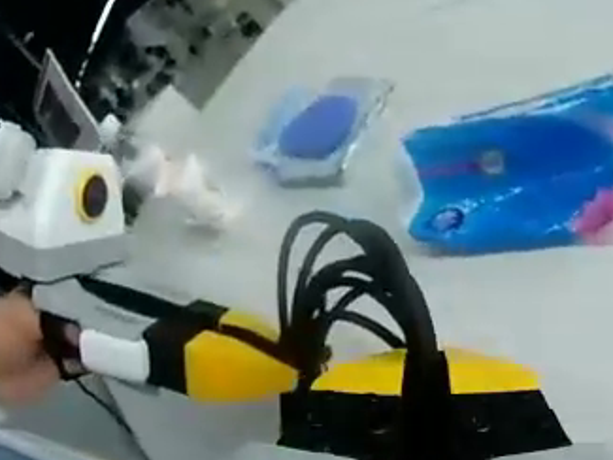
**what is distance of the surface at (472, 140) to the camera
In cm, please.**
Somewhere near 20.4 cm.

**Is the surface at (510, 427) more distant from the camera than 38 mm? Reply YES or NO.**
YES.

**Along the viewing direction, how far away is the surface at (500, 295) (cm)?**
17.9 cm from the camera.

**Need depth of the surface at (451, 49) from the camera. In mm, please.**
322 mm or so.

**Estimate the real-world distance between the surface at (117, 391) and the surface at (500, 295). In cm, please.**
roughly 49.4 cm

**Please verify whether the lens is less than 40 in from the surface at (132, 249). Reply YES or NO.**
YES.

